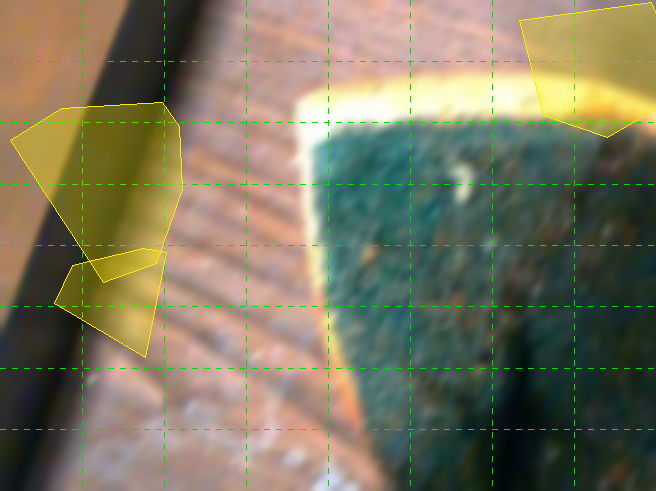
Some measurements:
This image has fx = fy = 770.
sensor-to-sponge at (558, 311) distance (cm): 7.2
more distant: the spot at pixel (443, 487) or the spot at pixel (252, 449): spot at pixel (252, 449)
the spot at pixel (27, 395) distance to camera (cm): 23.2
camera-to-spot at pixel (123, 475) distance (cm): 24.1
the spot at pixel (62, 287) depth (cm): 23.2
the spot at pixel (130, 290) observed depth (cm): 24.9
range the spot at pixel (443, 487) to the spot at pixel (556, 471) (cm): 1.1
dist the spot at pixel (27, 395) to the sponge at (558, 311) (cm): 19.4
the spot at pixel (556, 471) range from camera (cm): 7.2
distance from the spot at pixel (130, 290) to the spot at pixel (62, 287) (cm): 2.2
